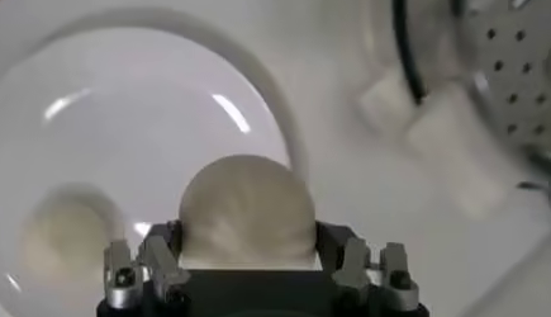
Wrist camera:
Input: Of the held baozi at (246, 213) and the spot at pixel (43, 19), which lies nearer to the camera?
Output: held baozi at (246, 213)
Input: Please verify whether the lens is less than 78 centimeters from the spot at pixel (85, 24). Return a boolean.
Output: True
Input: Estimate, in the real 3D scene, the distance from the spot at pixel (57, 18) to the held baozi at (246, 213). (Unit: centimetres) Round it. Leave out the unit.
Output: 28
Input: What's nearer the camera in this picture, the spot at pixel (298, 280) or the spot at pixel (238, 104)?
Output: spot at pixel (298, 280)
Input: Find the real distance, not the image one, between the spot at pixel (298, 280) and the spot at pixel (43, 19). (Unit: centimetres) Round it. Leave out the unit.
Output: 34
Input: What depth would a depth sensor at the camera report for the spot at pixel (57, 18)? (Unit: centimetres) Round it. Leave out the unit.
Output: 36
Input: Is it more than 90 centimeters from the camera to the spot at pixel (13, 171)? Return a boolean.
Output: False
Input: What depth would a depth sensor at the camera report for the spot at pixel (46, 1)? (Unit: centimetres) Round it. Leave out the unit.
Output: 36
